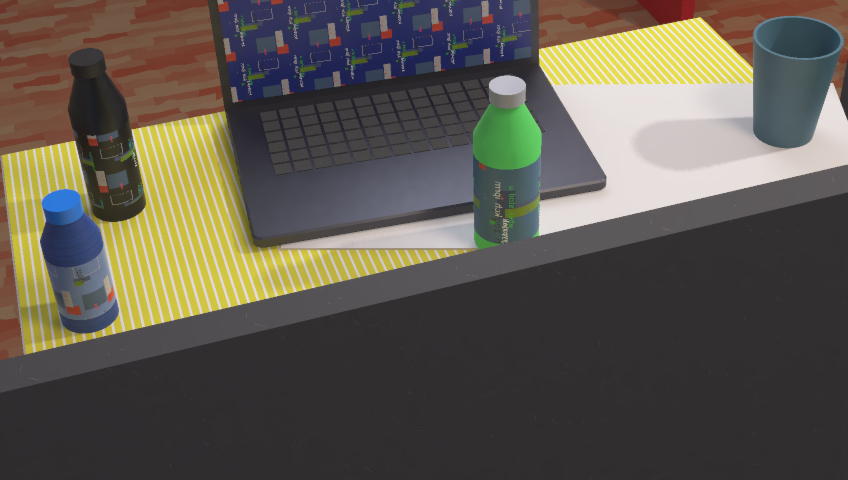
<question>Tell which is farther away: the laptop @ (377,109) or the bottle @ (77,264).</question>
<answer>In this photo, of the laptop @ (377,109) and the bottle @ (77,264), the more distant one is the laptop.</answer>
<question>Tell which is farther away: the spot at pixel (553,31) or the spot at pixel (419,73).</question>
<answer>In this photo, of the spot at pixel (553,31) and the spot at pixel (419,73), the more distant one is the spot at pixel (553,31).</answer>
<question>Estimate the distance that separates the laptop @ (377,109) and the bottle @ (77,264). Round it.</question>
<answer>The real-world distance between the laptop @ (377,109) and the bottle @ (77,264) is approximately 0.4 m.</answer>
